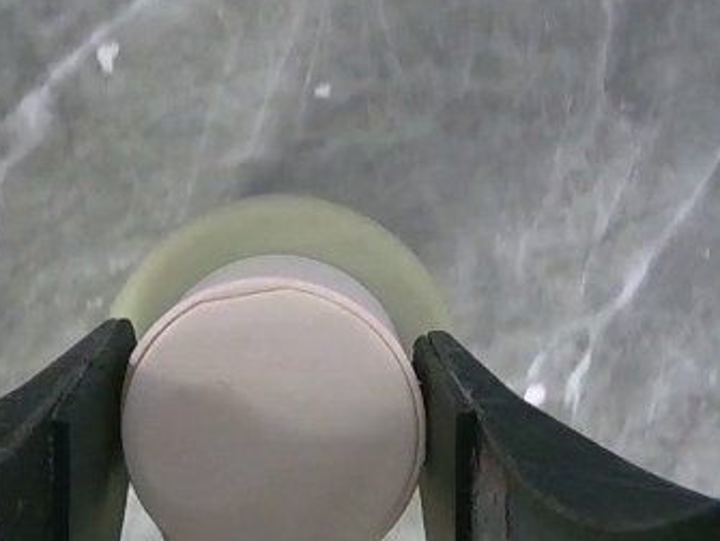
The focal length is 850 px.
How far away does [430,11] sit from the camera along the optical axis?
0.973 feet

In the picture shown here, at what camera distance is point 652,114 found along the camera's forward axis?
0.305 metres

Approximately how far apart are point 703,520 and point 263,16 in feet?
0.901

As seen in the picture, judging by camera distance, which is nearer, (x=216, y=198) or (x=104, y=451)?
(x=104, y=451)

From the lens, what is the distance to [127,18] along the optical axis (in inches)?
11.39

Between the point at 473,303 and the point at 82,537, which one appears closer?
the point at 82,537

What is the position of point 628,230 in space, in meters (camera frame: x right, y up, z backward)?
(0.096, 0.014, -0.308)

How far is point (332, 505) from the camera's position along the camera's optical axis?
0.130 m

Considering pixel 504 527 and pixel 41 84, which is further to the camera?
pixel 41 84

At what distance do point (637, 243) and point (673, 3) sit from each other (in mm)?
86

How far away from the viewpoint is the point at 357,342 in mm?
126

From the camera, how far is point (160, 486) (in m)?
0.128

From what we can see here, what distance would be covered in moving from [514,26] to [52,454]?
244 millimetres

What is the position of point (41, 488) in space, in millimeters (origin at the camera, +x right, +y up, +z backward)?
(-37, -25, -97)

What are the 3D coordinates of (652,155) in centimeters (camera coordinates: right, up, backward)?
(10.4, 4.1, -30.7)

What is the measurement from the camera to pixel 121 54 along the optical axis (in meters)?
0.290

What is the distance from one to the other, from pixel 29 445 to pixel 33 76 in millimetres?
228

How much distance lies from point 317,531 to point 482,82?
0.206 m

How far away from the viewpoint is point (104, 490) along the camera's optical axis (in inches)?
4.86

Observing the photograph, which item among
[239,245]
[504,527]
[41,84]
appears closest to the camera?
[504,527]

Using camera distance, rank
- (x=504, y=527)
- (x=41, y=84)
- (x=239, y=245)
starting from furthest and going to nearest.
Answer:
(x=41, y=84)
(x=239, y=245)
(x=504, y=527)

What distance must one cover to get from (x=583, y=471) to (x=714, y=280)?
25.2 cm

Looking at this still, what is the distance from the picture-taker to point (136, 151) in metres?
0.294
